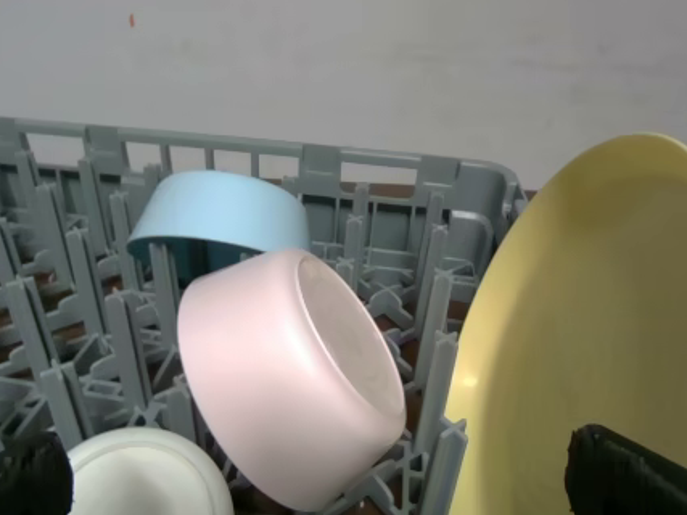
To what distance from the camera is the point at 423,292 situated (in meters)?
0.358

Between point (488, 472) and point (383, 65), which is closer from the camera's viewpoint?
point (488, 472)

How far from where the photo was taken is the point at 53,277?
0.375m

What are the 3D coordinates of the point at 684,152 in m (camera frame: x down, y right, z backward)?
(-0.034, 0.111, -0.178)

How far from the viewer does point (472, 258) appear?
0.417 m

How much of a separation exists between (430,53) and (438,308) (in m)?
0.363

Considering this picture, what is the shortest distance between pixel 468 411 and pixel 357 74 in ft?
1.283

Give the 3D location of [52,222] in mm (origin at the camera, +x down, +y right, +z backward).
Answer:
(-25, -210, -365)

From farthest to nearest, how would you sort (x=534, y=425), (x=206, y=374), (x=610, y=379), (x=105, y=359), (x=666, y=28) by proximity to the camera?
1. (x=666, y=28)
2. (x=105, y=359)
3. (x=534, y=425)
4. (x=610, y=379)
5. (x=206, y=374)

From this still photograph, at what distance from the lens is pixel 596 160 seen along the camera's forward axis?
21.7 centimetres

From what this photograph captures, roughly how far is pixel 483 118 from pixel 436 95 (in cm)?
5.9

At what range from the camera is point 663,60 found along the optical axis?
0.561 metres

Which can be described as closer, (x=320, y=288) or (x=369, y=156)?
(x=320, y=288)

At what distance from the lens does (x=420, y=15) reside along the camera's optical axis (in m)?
0.526

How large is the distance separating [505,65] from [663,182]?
1.323 ft

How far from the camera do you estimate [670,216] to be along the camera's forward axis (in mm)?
192

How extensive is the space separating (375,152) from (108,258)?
21.1 centimetres

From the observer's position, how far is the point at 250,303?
0.187m

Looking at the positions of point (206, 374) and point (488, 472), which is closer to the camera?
point (206, 374)

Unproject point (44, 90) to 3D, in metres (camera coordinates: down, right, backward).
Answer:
(-0.172, -0.309, -0.525)

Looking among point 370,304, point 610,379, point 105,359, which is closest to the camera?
point 610,379

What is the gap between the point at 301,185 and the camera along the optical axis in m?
0.405

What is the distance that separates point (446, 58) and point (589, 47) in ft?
0.479
